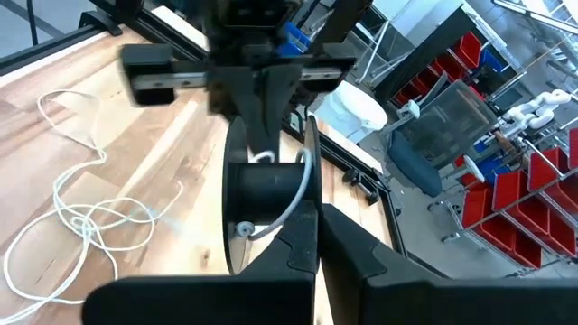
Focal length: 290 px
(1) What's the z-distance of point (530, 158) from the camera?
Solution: 2586 mm.
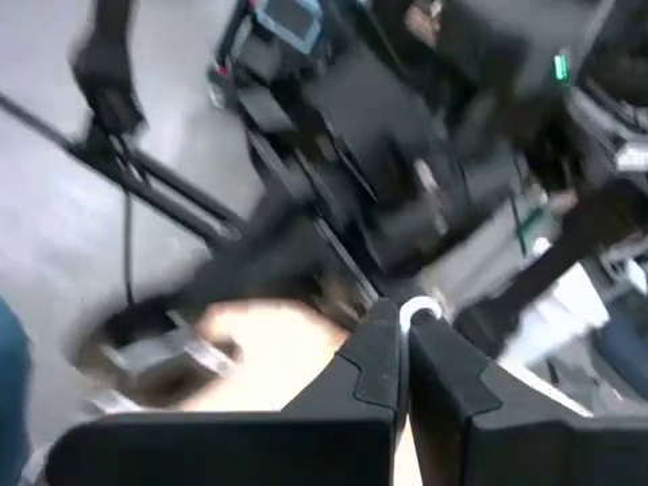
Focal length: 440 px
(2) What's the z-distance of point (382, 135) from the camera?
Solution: 170 mm.
